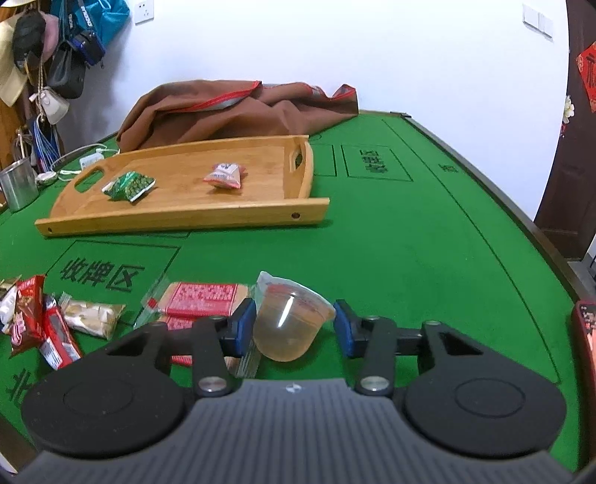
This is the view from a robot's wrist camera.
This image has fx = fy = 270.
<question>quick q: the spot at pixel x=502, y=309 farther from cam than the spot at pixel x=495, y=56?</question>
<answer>No</answer>
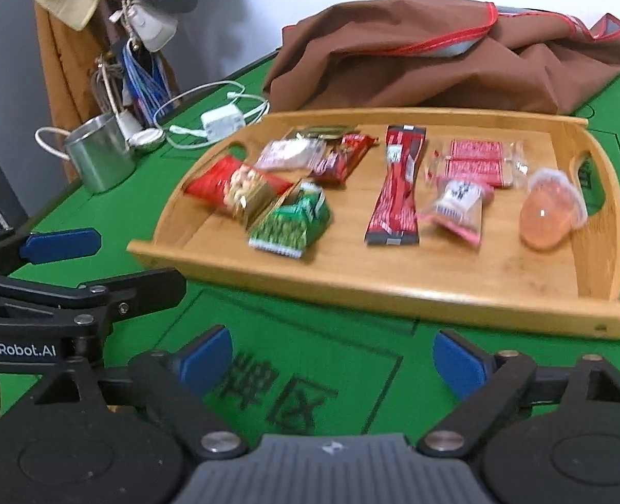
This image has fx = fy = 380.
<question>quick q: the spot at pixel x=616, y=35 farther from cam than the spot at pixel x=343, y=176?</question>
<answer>Yes</answer>
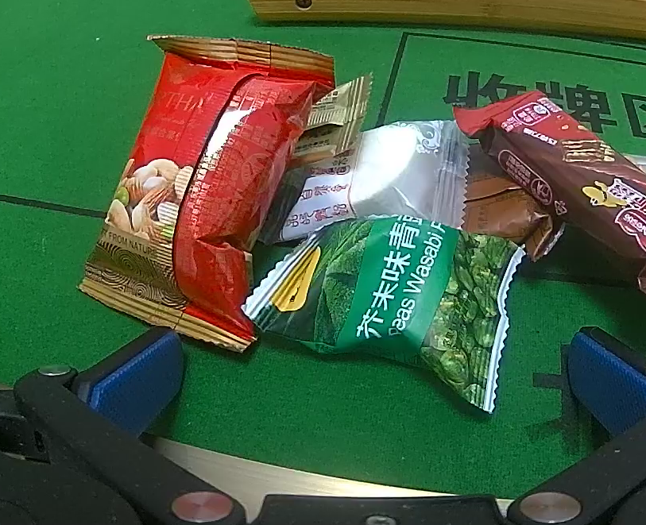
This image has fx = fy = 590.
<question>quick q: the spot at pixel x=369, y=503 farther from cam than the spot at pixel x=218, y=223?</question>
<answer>No</answer>
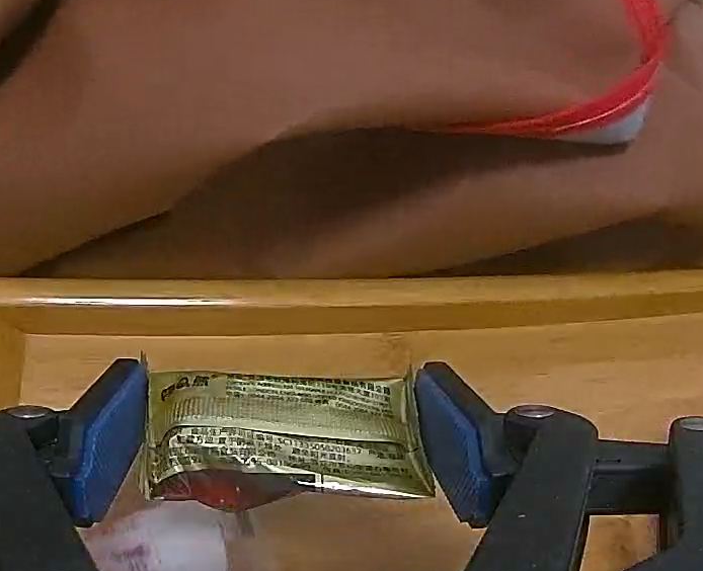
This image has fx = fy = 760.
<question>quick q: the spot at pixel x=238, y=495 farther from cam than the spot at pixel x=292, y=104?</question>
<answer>No</answer>
